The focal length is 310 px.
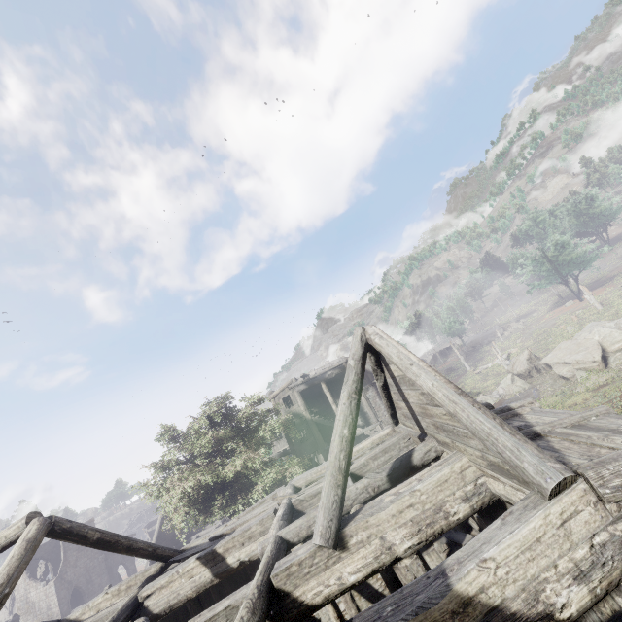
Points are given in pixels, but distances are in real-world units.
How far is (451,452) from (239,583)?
31.8 feet

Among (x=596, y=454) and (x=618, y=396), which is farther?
(x=618, y=396)

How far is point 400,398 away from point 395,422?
280 centimetres

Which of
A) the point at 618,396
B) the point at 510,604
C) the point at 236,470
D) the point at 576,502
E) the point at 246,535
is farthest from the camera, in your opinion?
the point at 236,470

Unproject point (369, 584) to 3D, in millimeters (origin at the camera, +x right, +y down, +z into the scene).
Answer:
(2038, 9484, 10781)

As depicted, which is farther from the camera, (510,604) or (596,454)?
(596,454)

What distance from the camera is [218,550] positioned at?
8945mm

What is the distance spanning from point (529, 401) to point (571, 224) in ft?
254

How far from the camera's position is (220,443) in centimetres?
1883

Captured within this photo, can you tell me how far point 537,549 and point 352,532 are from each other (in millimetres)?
3129

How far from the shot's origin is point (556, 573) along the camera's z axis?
3100 mm

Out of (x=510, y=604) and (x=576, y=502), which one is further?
(x=576, y=502)

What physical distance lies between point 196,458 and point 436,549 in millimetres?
15669

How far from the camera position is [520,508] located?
3.56 meters

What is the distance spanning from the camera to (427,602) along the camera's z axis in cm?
318

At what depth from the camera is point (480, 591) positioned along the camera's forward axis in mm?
3141

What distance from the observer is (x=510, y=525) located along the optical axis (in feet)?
11.2

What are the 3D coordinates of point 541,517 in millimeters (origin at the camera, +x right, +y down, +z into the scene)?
(2445, 2188, 3295)

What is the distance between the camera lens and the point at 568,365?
2069cm

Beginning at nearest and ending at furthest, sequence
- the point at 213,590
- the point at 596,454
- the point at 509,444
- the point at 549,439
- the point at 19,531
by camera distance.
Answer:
1. the point at 509,444
2. the point at 596,454
3. the point at 549,439
4. the point at 19,531
5. the point at 213,590

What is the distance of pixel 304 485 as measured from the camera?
36.6ft

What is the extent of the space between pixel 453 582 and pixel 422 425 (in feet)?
16.0

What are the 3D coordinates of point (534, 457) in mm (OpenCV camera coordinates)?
(2608, 1710, 3637)
